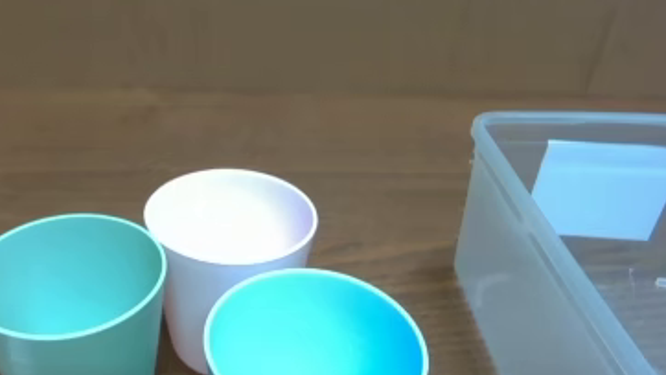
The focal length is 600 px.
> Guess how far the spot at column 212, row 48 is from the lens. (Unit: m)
0.565 metres.
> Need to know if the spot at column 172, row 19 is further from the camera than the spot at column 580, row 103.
No.
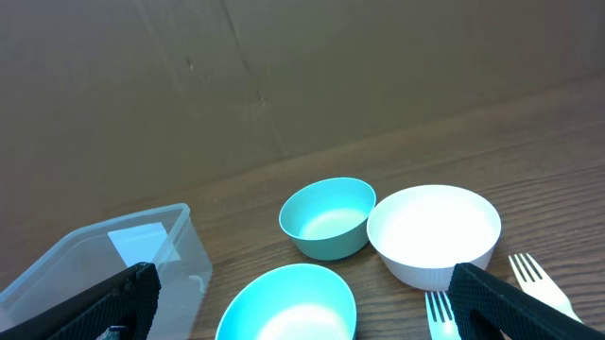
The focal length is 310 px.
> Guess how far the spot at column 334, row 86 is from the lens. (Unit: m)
0.570 metres.
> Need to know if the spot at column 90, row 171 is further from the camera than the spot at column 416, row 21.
Yes.
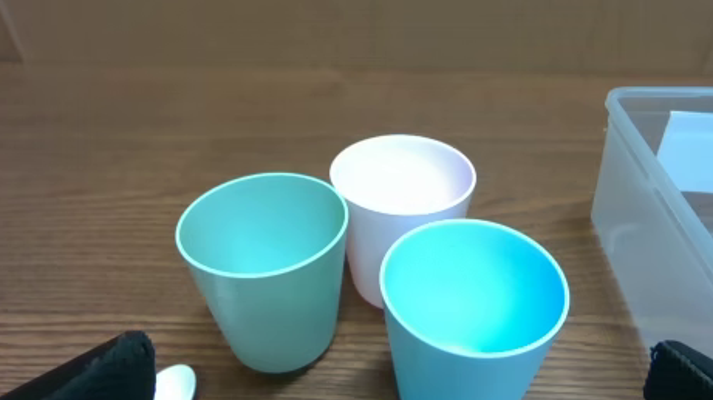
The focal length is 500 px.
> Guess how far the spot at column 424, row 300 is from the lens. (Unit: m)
0.249 metres.
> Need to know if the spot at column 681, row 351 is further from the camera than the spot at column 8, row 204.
No.
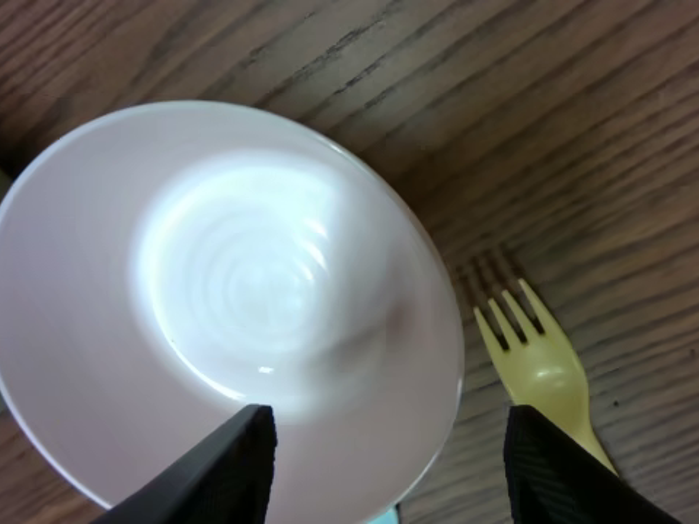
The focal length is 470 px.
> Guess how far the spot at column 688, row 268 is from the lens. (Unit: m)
0.139 metres.
